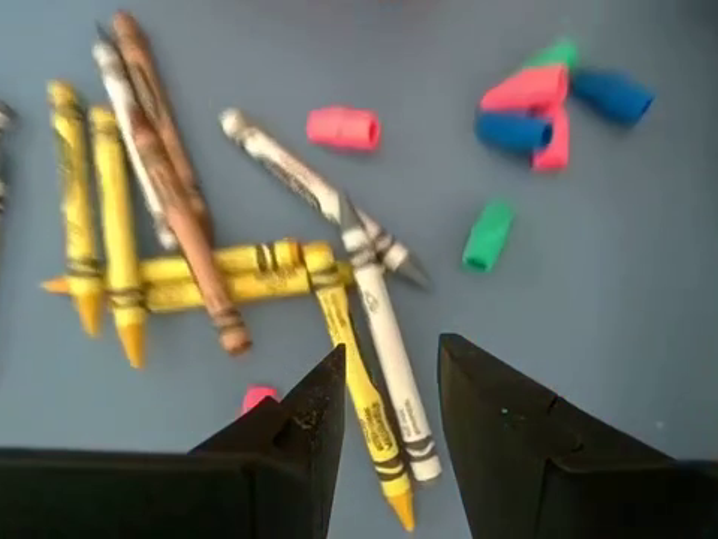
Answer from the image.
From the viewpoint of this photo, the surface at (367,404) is 15.0 cm away.
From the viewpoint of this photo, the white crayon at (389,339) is 14.9 cm away.
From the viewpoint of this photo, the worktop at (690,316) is 15.1 cm away.
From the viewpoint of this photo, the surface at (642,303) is 15.3 cm away.
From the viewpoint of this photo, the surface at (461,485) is 8.8 cm away.
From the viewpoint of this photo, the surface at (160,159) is 15.6 cm away.
